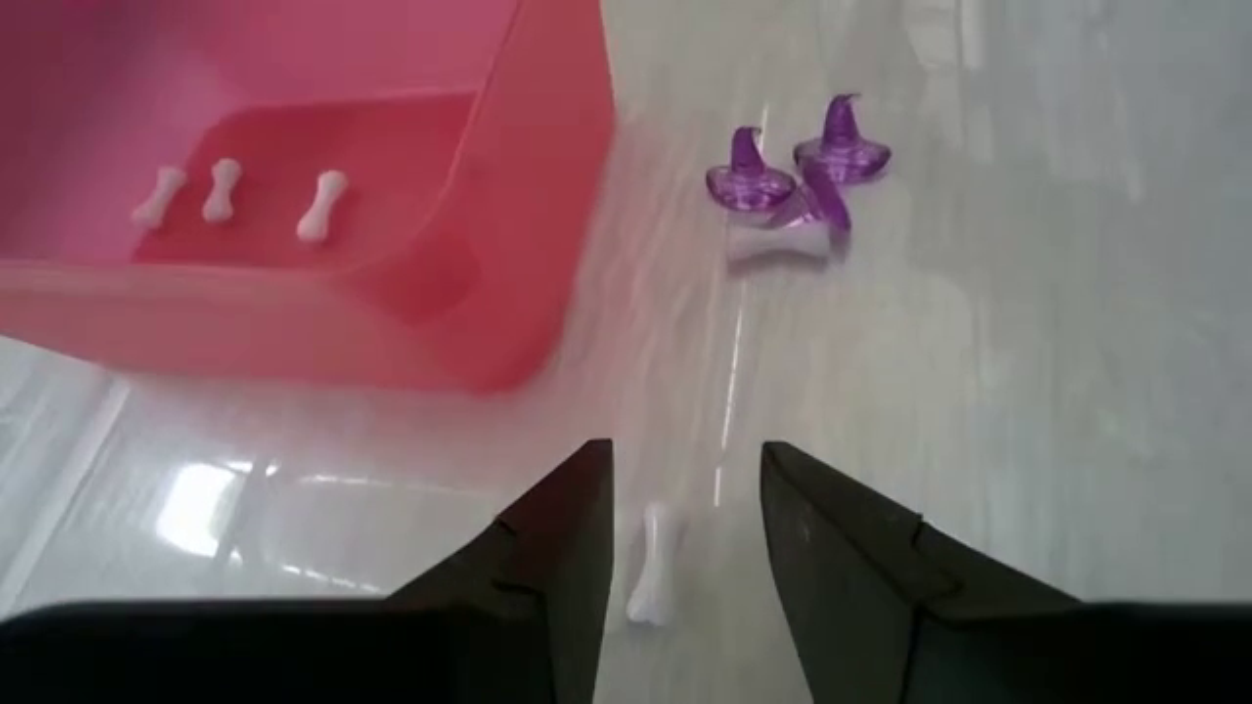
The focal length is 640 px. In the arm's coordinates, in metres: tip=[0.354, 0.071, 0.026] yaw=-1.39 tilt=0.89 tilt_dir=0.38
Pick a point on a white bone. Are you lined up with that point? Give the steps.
White bone: at (652, 564)
Spot straight below the gripper: (713, 516)
Error right in the picture ≈ -0.014 m
Error up in the picture ≈ -0.010 m
Picture right, in the arm's axes = (cos(yaw), sin(yaw)) = (cos(-1.39), sin(-1.39)) = (0.180, -0.984)
Picture up, in the arm's axes = (-sin(yaw), cos(yaw)) = (0.984, 0.180)
Move = error right · picture right + error up · picture up = -0.014 · (0.180, -0.984) + (-0.010) · (0.984, 0.180) = (-0.012, 0.012) m
New position = tip + move = (0.354, 0.071) + (-0.012, 0.012) = (0.342, 0.083) m
Distance to move = √((-0.012)² + 0.012²) = 0.017 m
Lined up (within 0.02 m)? 0.017 < 0.02, so yes
